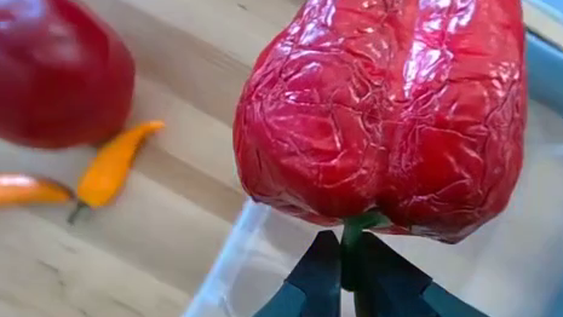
Query: camera to the red pepper near (389,98) distance pls
[1] 8.6 cm [2] 4.1 cm
Result: [1] 8.6 cm
Query: The spot at pixel (401,29) is less than 20 cm from camera, true?
[1] No [2] Yes
Result: [2] Yes
Query: How far is it from the red pepper near (389,98) over to the spot at pixel (539,215)?
[1] 17.3 cm [2] 27.2 cm [3] 42.7 cm [4] 67.1 cm
Result: [1] 17.3 cm
